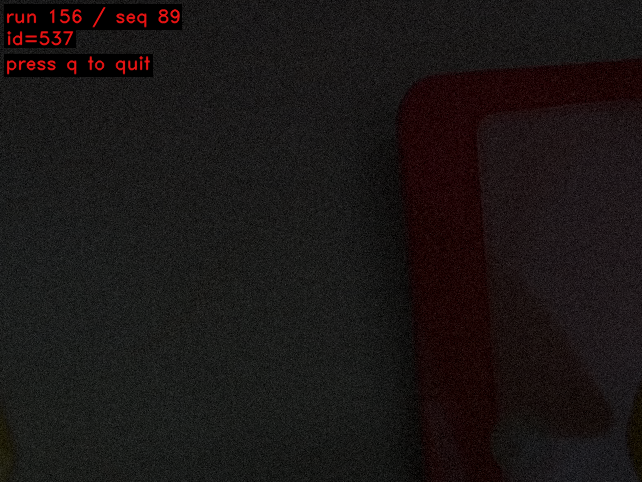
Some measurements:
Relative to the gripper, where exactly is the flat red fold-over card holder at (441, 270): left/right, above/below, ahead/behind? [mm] right 19 / up 21 / forward 6
